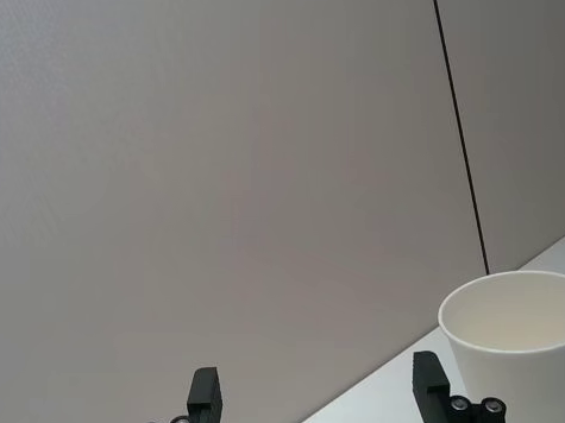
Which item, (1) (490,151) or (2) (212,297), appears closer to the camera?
(2) (212,297)

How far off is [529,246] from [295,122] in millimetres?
348

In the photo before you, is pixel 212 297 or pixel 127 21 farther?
pixel 212 297

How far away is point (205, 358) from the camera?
36.3 cm

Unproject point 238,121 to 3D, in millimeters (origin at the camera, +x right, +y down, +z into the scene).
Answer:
(-33, -68, 357)

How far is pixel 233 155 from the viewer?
1.175 feet

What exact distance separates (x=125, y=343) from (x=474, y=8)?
44.1 centimetres

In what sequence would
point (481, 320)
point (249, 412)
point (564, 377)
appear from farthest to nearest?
1. point (249, 412)
2. point (481, 320)
3. point (564, 377)

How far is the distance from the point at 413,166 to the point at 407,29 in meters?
0.126

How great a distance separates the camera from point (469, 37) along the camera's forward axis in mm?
462

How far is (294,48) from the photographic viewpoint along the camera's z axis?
1.223ft

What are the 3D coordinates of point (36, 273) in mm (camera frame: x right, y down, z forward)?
(-157, 40, 301)

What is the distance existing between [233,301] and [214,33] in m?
0.201

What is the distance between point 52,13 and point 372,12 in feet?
0.825

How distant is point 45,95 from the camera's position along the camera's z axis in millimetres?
294

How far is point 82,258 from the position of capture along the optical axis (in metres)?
0.314

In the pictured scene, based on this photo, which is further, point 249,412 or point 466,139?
point 466,139

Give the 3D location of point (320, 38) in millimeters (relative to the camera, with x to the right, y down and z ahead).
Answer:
(31, -141, 383)

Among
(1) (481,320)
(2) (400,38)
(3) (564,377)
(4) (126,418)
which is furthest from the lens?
(2) (400,38)

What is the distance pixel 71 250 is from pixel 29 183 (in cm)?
4.9

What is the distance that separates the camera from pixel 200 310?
1.174ft

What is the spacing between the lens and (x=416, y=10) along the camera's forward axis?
16.84 inches

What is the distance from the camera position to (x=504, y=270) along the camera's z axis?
528mm
